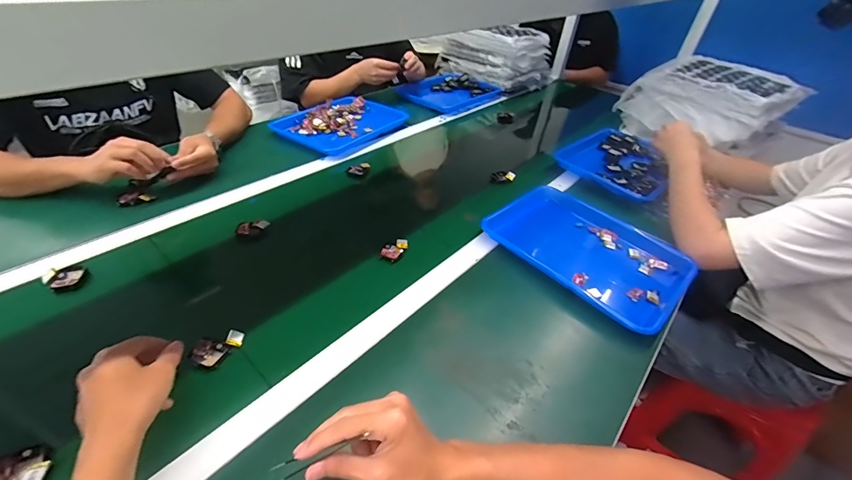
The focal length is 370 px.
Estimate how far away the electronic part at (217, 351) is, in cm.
48.1
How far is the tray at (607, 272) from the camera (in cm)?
68.7
